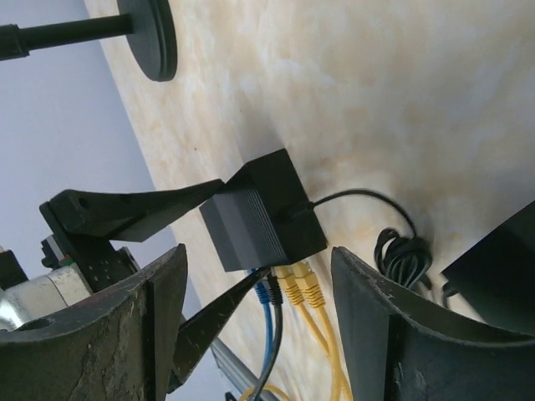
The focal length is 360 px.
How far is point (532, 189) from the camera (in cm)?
10.9
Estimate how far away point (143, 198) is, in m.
0.231
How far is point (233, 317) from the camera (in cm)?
50.2
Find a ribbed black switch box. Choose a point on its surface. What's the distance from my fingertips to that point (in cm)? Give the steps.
Where the fingertips would meet: at (258, 252), depth ≈ 14.9 cm
Ribbed black switch box: at (262, 240), depth ≈ 23.6 cm
Forward = object depth − fingertip depth = 23.6 − 14.9 = 8.7 cm
Right of the fingertips ≈ 0.0 cm
Down from the fingertips ≈ 0.4 cm
Distance = √(forward² + right² + down²) = √(8.7² + 0.0² + 0.4²) = 8.7 cm
